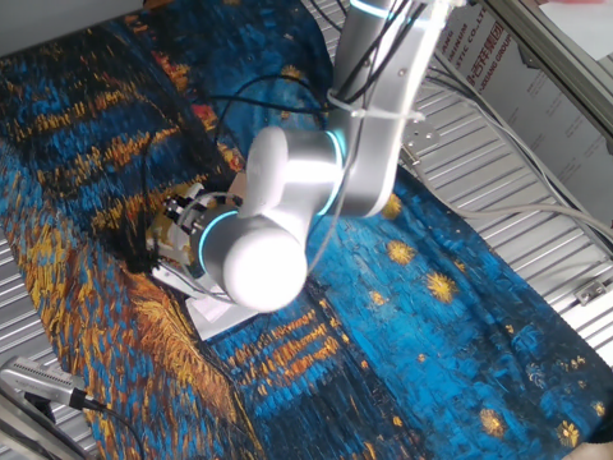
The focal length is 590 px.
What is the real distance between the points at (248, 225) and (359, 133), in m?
0.157
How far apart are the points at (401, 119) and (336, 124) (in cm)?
7.5
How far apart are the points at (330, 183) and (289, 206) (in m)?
0.056
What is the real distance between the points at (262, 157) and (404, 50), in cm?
17.9
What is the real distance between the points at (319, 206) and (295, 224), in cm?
3.7
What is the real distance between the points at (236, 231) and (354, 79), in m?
0.206
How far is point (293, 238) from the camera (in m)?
0.610
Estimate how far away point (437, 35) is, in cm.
59.8
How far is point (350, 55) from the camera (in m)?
0.609
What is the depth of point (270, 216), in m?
0.628
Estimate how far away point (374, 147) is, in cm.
64.8
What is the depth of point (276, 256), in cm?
59.4
